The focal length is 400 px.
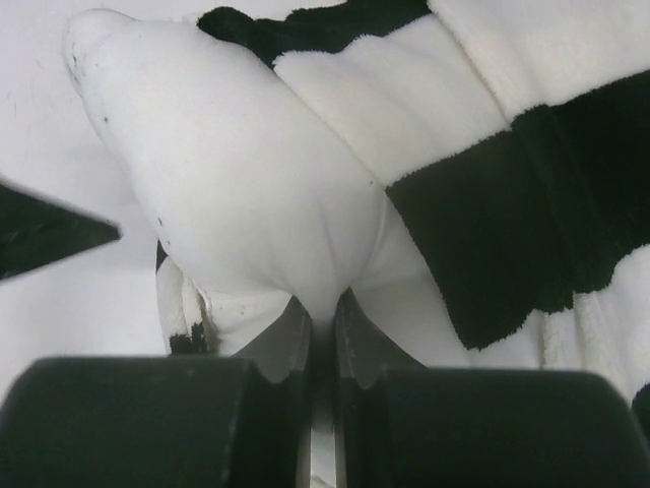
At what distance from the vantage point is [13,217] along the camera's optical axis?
246mm

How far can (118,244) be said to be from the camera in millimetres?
528

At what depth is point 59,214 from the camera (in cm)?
26.2

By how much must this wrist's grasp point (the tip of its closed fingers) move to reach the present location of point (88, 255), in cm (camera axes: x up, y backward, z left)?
(0.9, -39.4, 32.7)

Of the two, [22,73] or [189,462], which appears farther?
[22,73]

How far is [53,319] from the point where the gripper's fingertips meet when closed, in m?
0.57

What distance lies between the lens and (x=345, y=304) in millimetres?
118

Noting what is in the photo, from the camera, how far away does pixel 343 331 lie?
9.7 cm

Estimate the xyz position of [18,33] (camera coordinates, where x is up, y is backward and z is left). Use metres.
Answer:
(0.336, -0.611, 0.477)

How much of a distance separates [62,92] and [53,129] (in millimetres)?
56

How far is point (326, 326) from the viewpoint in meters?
0.12

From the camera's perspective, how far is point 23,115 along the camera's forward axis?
597 mm

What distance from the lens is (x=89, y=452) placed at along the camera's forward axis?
0.097 ft

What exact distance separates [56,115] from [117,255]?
0.788 feet

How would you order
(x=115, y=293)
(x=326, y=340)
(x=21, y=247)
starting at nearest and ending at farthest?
1. (x=326, y=340)
2. (x=21, y=247)
3. (x=115, y=293)

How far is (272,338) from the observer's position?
9.3cm

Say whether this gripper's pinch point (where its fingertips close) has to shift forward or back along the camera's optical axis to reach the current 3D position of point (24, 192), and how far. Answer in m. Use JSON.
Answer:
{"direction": "forward", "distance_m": 0.102}

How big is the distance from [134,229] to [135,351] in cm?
16.0

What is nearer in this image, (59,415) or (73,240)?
(59,415)

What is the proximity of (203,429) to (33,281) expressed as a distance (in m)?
0.69

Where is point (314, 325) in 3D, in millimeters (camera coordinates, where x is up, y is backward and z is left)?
(-22, -113, 3)

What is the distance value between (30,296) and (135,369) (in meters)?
0.68

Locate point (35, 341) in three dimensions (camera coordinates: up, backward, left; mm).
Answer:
(-133, -569, 422)

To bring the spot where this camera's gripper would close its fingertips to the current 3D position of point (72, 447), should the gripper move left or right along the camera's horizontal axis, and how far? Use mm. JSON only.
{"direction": "left", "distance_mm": 18}

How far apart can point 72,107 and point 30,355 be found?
363 millimetres

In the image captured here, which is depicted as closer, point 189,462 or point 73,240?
point 189,462

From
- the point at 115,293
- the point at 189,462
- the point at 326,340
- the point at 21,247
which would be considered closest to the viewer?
the point at 189,462
